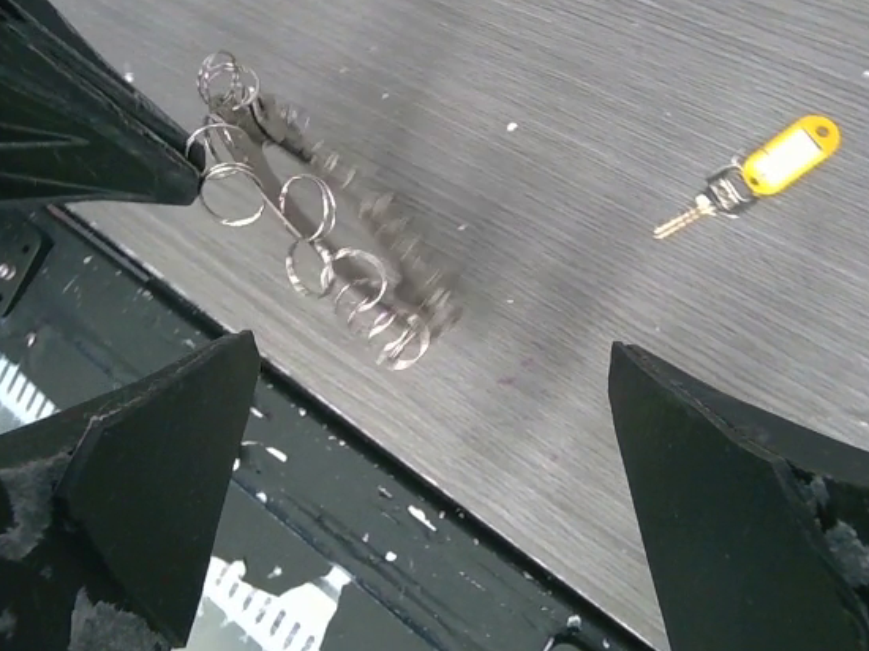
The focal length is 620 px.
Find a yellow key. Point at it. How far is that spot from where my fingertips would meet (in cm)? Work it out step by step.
Where the fingertips would meet: pixel (428, 355), depth ≈ 14.9 cm
Yellow key: pixel (811, 139), depth ≈ 29.3 cm
Ahead = object depth - fingertip depth = 29.3 - 14.9 = 14.4 cm
Right of the fingertips ≈ 18.1 cm
Down from the fingertips ≈ -8.5 cm
Straight-line distance = √(ahead² + right² + down²) = √(14.4² + 18.1² + (-8.5)²) = 24.6 cm
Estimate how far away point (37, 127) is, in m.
0.172
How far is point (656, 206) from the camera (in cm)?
31.4
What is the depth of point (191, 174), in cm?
20.1
